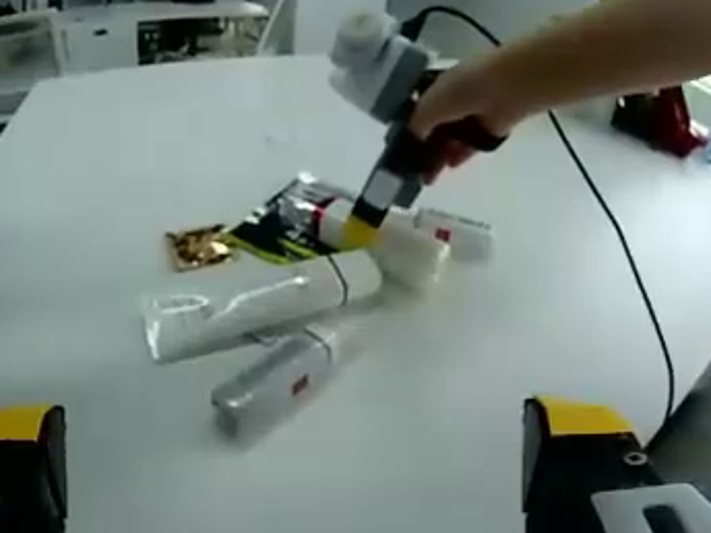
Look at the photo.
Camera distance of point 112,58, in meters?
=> 1.861
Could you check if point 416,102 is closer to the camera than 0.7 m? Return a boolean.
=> True
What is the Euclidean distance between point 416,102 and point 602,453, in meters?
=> 0.278
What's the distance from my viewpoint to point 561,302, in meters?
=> 0.401
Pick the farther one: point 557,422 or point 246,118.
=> point 246,118
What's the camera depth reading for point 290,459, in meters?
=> 0.251
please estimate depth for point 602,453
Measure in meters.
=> 0.085
